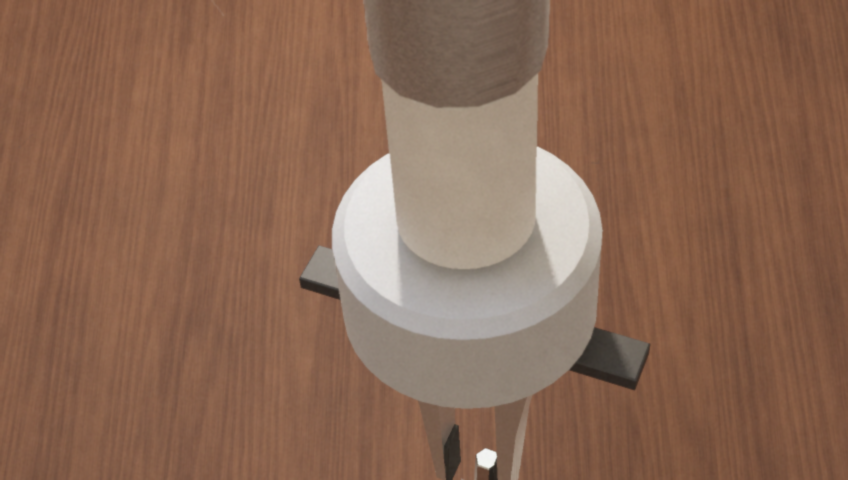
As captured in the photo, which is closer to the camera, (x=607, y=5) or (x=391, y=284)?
(x=391, y=284)

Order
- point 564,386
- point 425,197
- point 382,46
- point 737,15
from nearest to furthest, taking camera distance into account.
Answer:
point 382,46 < point 425,197 < point 564,386 < point 737,15

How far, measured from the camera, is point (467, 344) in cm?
39.0

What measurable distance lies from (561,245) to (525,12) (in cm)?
9.3

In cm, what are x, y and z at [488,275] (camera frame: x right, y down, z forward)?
(1.8, 1.0, 39.7)

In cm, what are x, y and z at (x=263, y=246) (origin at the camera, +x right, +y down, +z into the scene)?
(-8.5, 0.3, 74.8)

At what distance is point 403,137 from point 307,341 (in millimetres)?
371

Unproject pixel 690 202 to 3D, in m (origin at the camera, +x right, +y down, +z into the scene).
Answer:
(0.145, -0.020, 0.765)

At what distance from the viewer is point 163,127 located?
2.565 ft

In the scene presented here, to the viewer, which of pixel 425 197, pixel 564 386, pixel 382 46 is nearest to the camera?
pixel 382 46

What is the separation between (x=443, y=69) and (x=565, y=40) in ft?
1.62

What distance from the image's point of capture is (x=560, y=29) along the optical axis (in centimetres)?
81.8

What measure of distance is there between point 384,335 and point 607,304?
0.35 m

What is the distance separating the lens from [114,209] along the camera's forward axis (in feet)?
2.48

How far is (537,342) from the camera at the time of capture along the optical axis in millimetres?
398

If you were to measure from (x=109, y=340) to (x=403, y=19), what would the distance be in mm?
437

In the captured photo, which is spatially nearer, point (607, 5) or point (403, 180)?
point (403, 180)

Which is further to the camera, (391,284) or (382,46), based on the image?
(391,284)

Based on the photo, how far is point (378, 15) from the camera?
1.095 feet

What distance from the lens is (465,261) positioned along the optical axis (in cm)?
39.3

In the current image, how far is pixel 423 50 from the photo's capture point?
0.33 meters

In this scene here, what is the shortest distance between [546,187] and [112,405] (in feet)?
1.18

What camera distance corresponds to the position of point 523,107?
35.8cm
